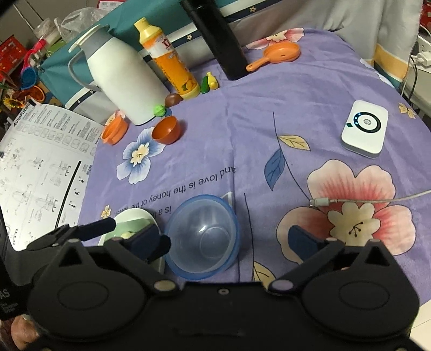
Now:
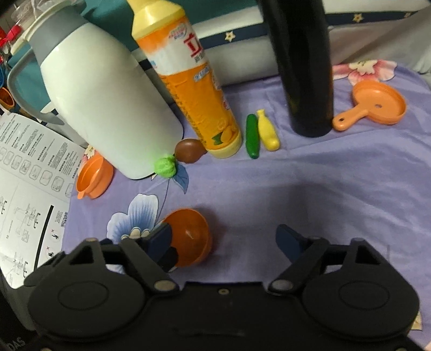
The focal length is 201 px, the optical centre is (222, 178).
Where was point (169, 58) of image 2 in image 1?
[156, 50]
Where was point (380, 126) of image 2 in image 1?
[278, 64]
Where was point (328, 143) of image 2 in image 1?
[244, 79]
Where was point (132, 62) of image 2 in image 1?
[139, 58]
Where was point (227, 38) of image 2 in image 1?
[188, 38]
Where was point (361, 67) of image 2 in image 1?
[275, 37]
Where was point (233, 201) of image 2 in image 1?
[193, 114]
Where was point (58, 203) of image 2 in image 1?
[84, 159]
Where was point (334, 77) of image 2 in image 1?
[259, 47]
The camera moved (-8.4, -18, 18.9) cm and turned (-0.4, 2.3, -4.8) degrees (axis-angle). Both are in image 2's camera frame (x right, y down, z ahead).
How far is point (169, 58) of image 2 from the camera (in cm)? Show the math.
Match in image 1: (156, 50)
Lens distortion: too large to triangulate
Estimated depth ≈ 15.6 cm
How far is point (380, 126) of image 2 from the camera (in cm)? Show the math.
Match in image 1: (278, 64)
Lens distortion: too large to triangulate
Estimated depth ≈ 20.6 cm
